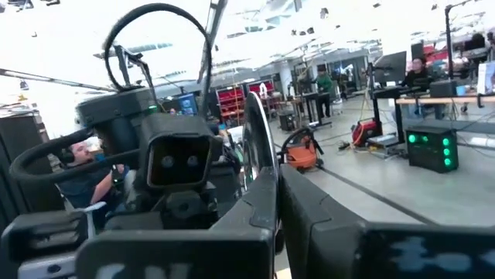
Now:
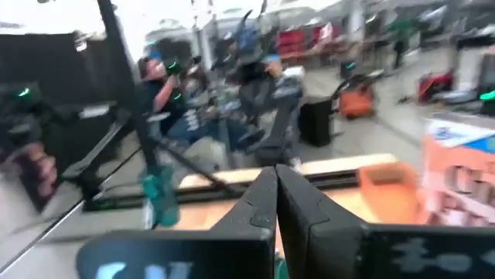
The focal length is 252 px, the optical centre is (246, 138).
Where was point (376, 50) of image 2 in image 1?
[308, 103]
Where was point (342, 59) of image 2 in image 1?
[280, 112]
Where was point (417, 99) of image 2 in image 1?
[354, 145]
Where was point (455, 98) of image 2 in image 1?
[383, 140]
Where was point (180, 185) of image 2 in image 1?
out of view
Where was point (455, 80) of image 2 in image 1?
[378, 125]
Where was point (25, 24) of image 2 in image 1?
out of view
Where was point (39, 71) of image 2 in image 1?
out of view
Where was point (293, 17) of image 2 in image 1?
[231, 78]
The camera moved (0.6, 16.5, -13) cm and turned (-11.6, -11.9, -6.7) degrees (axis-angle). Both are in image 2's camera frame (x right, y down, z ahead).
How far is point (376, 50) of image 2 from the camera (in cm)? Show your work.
Match in image 1: (308, 103)
Lens distortion: small
Without the rotation = (308, 103) rotated by (11.6, 11.9, 6.7) degrees = (380, 55)
Disparity in y = 55 - 50 = 5 px, too small to triangulate
Depth by eye ≈ 497.7 cm
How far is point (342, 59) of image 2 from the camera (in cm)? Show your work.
Match in image 1: (280, 112)
Lens distortion: small
Without the rotation = (280, 112) rotated by (11.6, 11.9, 6.7) degrees = (345, 64)
Disparity in y = 64 - 59 = 5 px, too small to triangulate
Depth by eye ≈ 512.0 cm
